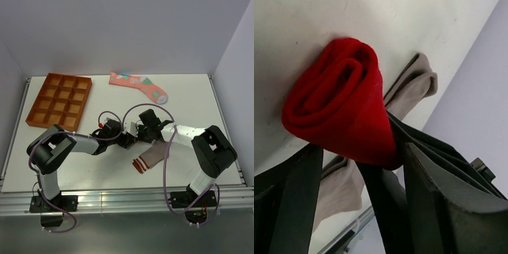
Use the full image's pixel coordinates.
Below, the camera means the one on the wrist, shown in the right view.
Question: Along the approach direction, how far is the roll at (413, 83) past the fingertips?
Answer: 4.3 in.

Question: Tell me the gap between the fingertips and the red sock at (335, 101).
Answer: 1.6 in.

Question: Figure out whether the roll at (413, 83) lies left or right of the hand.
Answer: Right.

